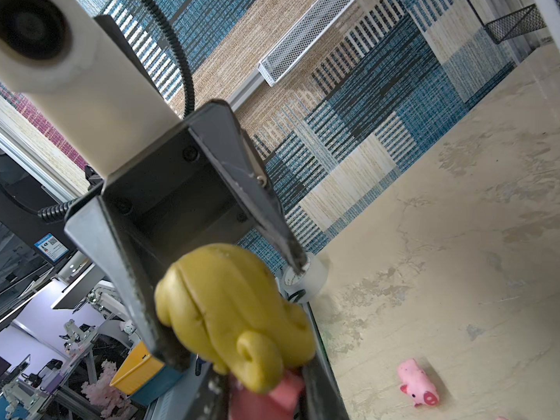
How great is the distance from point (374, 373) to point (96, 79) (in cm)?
40.4

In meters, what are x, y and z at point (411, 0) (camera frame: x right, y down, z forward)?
(0.296, -0.445, 0.621)

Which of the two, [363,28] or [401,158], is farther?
[401,158]

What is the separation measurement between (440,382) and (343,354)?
140mm

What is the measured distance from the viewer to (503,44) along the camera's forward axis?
2.190ft

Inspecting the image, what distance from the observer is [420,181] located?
57.4 cm

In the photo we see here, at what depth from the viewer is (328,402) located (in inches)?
2.53

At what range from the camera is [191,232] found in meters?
0.152

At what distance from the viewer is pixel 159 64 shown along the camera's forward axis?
0.602 meters

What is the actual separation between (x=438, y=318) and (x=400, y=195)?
30.1 cm

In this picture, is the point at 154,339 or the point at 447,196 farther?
the point at 447,196

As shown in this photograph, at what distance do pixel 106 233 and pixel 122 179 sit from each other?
1.22 inches

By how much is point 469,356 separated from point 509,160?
31.0 centimetres

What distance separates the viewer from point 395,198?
593 mm

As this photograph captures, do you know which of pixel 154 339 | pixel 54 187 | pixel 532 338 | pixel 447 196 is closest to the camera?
pixel 154 339

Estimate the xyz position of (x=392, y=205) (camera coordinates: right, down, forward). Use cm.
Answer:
(24.0, -0.9, 58.4)

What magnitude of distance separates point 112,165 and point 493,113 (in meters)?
0.685

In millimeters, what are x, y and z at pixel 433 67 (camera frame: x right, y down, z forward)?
(368, -322, 663)

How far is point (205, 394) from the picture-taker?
6.8 centimetres

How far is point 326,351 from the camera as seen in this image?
1.415 feet

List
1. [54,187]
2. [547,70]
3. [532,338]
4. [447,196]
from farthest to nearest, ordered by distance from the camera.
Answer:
[54,187] > [547,70] > [447,196] > [532,338]

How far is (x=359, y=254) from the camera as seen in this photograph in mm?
548

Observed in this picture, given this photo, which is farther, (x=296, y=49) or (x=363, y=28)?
(x=363, y=28)
